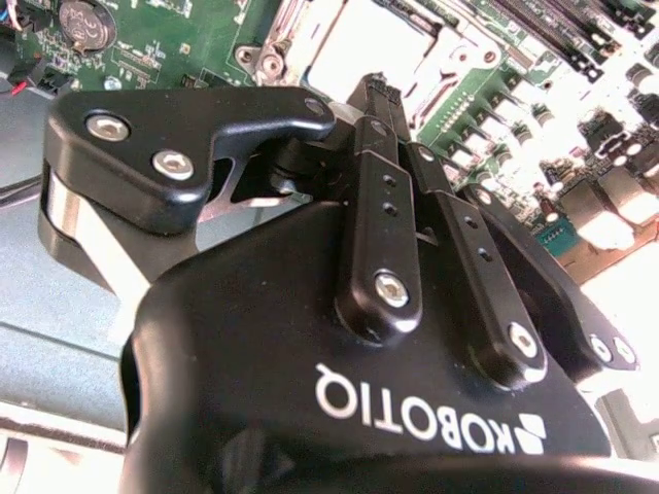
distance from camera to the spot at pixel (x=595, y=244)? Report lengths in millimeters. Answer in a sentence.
The depth of the spot at pixel (x=595, y=244) is 213 millimeters.
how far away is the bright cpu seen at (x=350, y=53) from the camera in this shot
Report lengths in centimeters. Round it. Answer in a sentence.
The bright cpu seen at (x=350, y=53) appears at a camera distance of 17 centimeters.
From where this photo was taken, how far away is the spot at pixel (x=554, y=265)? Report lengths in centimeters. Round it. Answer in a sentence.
Along the camera's viewing axis, the spot at pixel (x=554, y=265) is 10 centimeters out.
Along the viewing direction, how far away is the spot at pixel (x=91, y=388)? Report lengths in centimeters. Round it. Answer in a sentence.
The spot at pixel (x=91, y=388) lies at roughly 13 centimeters from the camera.
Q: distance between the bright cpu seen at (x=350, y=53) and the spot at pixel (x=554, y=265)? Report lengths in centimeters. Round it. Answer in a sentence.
The bright cpu seen at (x=350, y=53) and the spot at pixel (x=554, y=265) are 12 centimeters apart.
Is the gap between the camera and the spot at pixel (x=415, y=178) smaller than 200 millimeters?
yes
